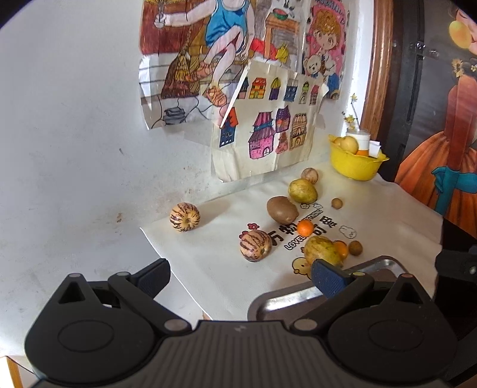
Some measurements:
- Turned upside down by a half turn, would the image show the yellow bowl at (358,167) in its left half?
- yes
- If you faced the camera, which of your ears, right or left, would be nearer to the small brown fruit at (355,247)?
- left
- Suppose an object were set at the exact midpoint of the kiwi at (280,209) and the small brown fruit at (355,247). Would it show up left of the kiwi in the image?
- no
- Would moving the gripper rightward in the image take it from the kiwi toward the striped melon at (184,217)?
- no
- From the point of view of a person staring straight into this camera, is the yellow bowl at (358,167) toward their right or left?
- left
